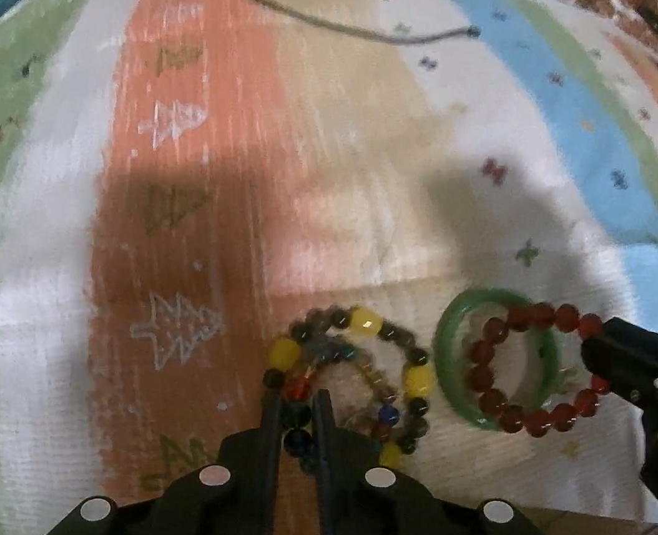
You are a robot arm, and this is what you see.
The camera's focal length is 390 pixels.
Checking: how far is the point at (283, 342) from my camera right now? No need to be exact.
From where the picture was taken, the point at (283, 342) is about 6 inches away.
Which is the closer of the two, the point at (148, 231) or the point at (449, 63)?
Comparing the point at (148, 231) and the point at (449, 63), the smaller distance from the camera belongs to the point at (148, 231).
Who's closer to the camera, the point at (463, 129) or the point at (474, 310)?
Looking at the point at (463, 129) and the point at (474, 310), what sits nearer the lens is the point at (474, 310).
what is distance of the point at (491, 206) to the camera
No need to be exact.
The picture puts the point at (491, 206) at a depth of 8 inches.
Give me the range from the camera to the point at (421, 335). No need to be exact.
The estimated depth of the point at (421, 335) from the camera is 7 inches.
